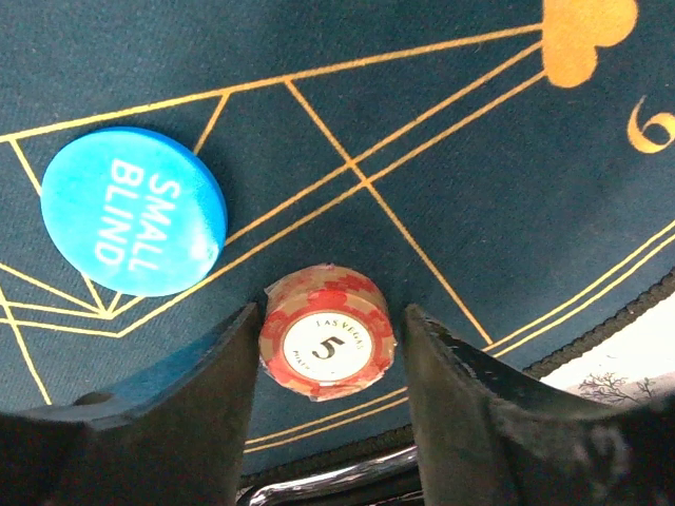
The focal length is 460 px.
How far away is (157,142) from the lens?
0.380 feet

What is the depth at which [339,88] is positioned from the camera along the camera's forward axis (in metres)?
0.116

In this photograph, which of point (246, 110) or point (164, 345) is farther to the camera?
point (164, 345)

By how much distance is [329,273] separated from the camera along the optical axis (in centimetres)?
13.5

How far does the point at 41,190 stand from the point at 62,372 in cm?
7.2

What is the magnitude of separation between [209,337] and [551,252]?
0.103m

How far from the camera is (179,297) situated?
0.145 metres

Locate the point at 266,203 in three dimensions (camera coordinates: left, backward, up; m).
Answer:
(0.020, -0.130, 0.014)

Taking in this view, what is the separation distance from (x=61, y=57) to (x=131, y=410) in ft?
0.301

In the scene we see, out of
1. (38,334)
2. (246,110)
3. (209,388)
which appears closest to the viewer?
(209,388)

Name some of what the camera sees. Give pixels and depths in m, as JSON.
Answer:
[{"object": "mat", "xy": [470, 158], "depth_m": 0.126}, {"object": "blue disc", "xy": [132, 211], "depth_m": 0.124}]

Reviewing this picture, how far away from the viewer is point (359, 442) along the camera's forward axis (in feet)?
0.589

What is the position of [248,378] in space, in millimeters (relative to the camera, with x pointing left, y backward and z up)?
(27, -136, -38)

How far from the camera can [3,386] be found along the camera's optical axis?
0.160 meters

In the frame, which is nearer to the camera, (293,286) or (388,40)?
(388,40)

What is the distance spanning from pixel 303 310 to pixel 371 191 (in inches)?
1.52

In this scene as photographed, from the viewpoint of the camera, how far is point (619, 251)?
0.141m

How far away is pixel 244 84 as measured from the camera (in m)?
0.115
